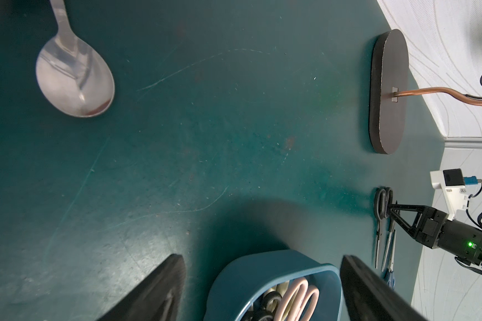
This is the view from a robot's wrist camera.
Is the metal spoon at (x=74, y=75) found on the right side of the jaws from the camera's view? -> no
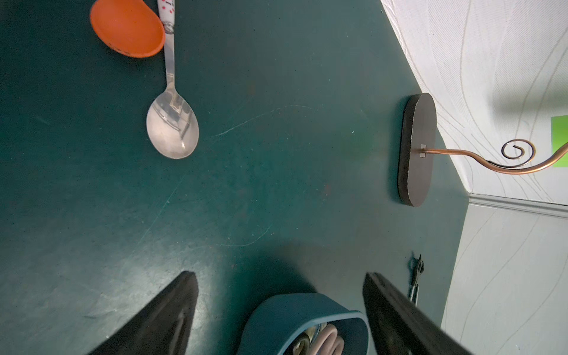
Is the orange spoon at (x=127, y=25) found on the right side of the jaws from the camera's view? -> no
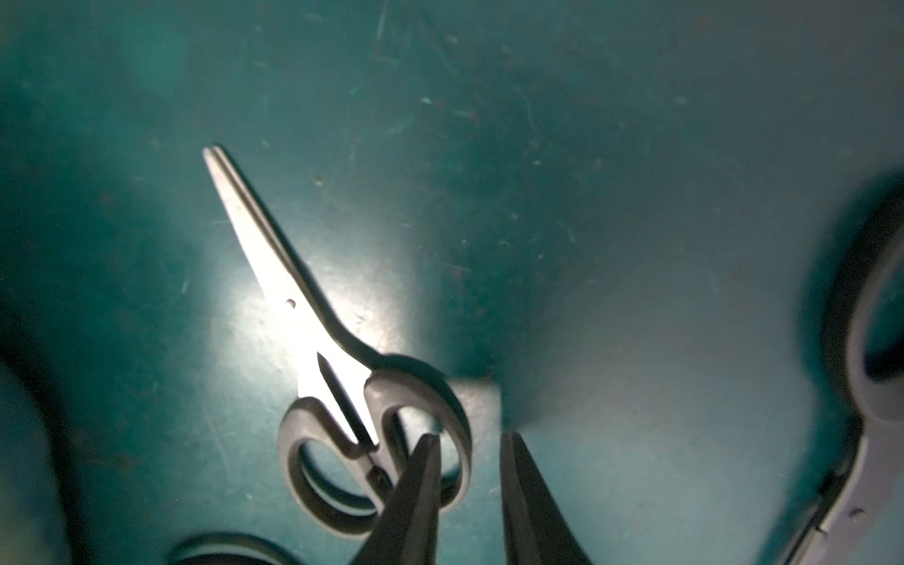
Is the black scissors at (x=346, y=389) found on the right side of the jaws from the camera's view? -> no
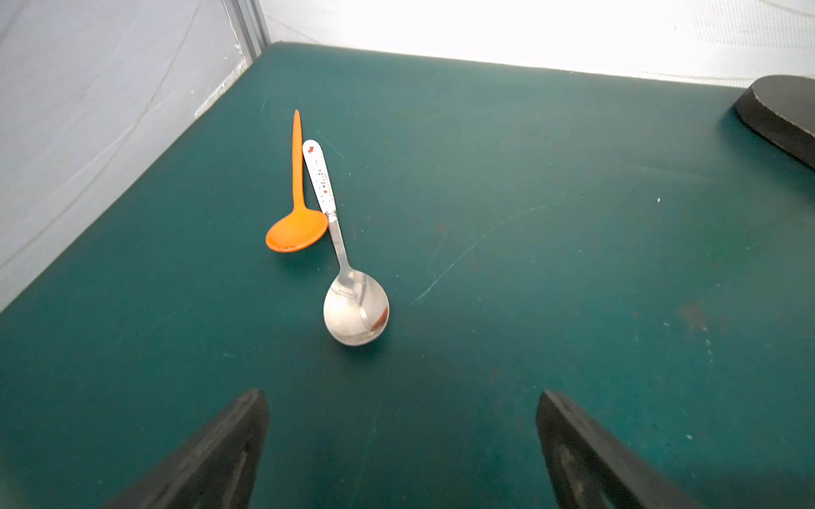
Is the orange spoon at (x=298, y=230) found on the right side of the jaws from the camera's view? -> no
